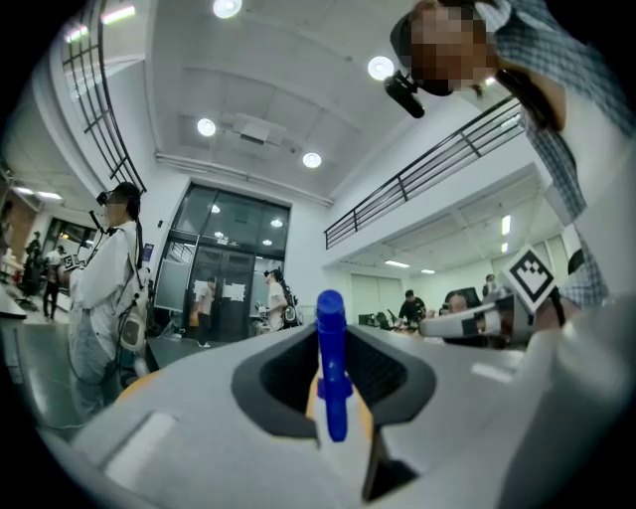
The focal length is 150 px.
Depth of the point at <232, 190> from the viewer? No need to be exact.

About 139 inches from the camera.

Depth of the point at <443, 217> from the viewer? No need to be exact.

About 83 inches from the camera.

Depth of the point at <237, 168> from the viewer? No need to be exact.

About 129 inches from the camera.

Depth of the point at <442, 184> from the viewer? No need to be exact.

About 71 inches from the camera.

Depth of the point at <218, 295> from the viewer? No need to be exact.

About 111 inches from the camera.

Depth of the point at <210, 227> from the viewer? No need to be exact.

About 122 inches from the camera.

